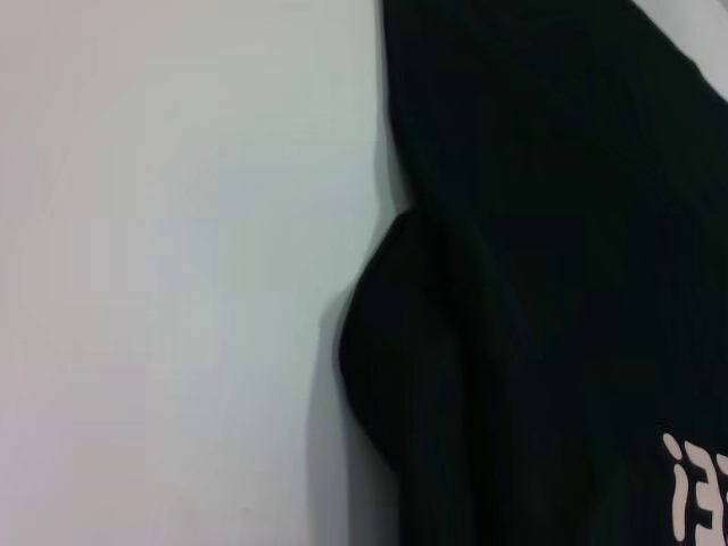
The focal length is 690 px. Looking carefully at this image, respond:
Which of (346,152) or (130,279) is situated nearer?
(130,279)

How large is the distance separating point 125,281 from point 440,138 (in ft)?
0.587

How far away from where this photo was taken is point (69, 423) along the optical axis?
157mm

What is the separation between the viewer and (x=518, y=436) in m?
0.243

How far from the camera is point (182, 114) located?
0.218 m

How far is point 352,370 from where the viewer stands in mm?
219

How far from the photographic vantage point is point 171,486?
0.167 meters

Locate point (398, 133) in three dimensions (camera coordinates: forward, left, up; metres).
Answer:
(0.294, -0.018, 0.061)

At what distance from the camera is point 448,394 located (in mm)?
238

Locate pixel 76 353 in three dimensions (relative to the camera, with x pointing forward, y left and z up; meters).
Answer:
(0.164, 0.066, -0.018)

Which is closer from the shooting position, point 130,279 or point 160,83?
point 130,279

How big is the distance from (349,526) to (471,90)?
0.234m

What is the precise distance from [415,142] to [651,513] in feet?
0.610

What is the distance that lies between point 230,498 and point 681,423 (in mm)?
264

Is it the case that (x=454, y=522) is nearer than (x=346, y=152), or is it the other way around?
(x=454, y=522)

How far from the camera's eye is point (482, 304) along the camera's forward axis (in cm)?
25.4

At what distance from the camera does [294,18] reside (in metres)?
0.279

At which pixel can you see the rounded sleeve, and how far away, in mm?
(420,342), 239 mm
